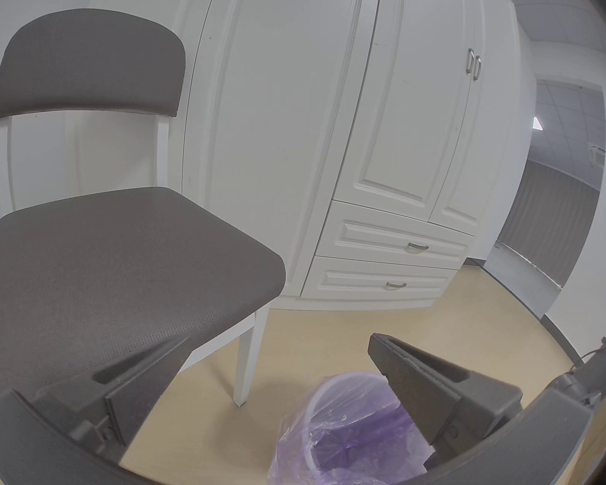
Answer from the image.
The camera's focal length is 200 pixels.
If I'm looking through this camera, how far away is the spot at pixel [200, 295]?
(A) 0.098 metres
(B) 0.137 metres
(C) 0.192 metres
B
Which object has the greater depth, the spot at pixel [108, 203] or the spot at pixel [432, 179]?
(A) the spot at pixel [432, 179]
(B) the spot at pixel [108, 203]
A
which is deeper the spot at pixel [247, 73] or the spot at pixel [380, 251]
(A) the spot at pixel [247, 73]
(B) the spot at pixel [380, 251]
B
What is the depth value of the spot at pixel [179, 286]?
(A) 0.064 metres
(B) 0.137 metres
B
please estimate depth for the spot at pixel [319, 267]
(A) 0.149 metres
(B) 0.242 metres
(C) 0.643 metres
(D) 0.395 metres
C
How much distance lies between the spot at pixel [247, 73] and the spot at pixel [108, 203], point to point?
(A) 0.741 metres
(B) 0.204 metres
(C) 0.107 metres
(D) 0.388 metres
D
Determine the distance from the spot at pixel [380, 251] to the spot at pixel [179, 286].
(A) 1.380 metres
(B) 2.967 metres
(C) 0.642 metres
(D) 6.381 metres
C
